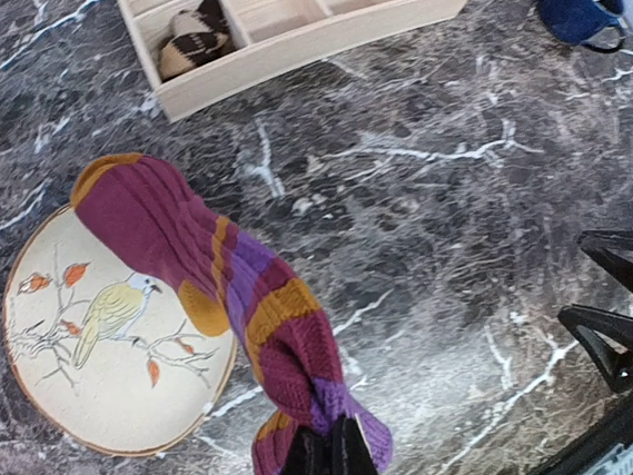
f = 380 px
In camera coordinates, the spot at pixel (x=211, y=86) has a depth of 27.5 centimeters.
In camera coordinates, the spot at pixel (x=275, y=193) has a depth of 30.1 centimeters.
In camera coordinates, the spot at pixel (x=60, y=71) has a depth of 28.8 centimeters.
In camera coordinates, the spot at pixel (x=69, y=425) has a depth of 23.4 centimeters.
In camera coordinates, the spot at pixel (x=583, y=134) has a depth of 35.2 centimeters.
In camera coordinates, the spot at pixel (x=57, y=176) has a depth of 27.9 centimeters.
